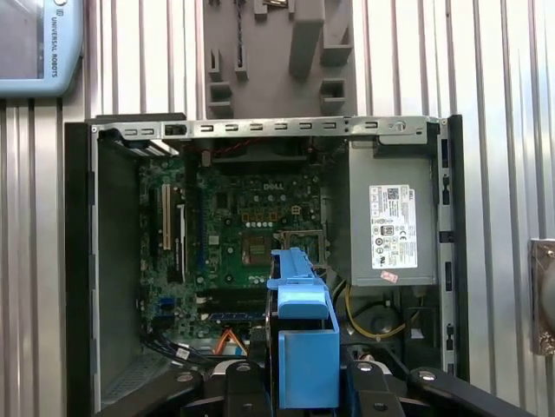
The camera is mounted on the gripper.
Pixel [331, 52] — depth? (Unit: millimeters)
Close to 450 mm.

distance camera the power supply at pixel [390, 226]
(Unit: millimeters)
320 mm.

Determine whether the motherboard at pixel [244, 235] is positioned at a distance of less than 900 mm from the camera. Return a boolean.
true

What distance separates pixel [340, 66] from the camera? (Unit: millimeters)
Around 480 mm.

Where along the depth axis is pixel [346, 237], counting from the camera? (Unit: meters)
Looks like 0.339 m.

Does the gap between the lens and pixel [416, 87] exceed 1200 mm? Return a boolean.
false

